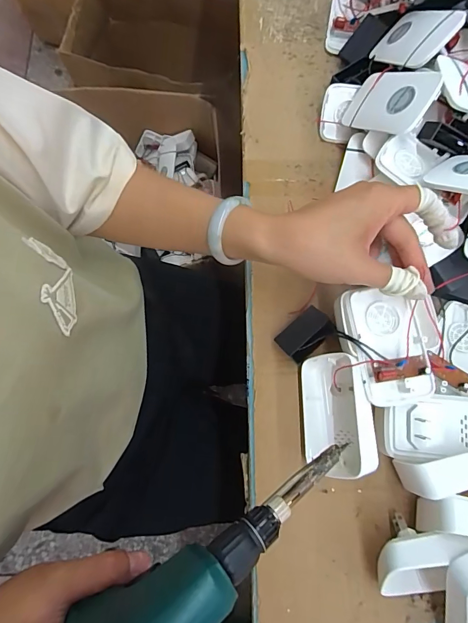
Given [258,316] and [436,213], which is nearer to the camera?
[436,213]

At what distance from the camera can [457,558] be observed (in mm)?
265

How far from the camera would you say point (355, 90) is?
396 mm

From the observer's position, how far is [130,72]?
0.898 m

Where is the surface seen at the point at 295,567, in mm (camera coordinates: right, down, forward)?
(51, 211, 318)

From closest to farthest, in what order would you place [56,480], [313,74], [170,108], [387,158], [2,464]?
[2,464]
[56,480]
[387,158]
[313,74]
[170,108]

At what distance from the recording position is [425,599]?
0.307 meters

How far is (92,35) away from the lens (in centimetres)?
111.9

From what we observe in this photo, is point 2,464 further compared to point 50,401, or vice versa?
point 50,401

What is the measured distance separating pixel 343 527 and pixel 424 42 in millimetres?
442

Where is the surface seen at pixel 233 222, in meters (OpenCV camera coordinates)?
(0.000, -0.070, 0.297)

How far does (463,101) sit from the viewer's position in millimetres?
317

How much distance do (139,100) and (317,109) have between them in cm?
63.9

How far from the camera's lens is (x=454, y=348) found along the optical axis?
0.352m

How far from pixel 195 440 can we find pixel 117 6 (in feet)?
3.915

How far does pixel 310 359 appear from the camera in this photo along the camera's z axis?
34.0 centimetres

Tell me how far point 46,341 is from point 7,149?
131 millimetres

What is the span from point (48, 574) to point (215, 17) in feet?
4.121

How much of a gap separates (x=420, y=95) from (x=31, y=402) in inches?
15.23

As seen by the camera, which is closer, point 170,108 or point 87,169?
point 87,169

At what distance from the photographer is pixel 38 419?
9.89 inches

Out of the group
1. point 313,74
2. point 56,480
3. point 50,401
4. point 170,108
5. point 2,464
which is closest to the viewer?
point 2,464

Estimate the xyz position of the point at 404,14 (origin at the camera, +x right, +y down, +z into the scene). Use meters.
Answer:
(0.177, -0.309, 0.385)
